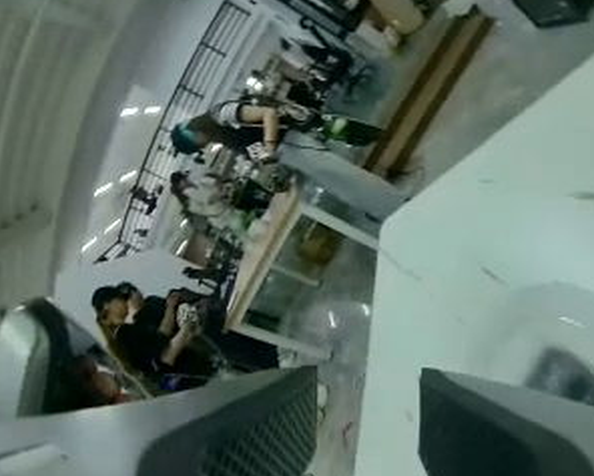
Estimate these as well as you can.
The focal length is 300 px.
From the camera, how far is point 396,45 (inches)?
126.6

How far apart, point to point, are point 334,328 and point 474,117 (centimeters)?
188.5

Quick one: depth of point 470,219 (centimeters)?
34.1

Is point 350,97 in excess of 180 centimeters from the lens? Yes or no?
yes

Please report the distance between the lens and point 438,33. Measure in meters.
2.343

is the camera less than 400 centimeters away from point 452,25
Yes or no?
yes

